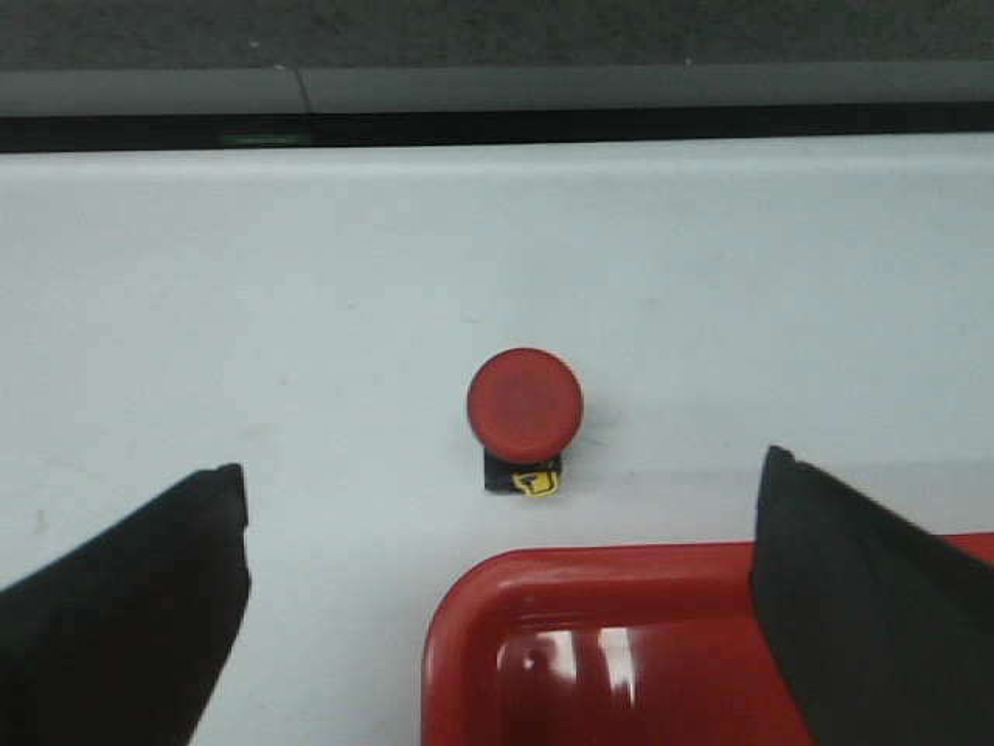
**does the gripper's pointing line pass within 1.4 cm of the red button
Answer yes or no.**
no

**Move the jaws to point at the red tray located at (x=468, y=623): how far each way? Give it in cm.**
Go 0.8 cm to the left and 10.4 cm down.

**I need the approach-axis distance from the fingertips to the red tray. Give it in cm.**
The red tray: 10.8 cm.

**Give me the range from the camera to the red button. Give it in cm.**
23.5 cm or so.

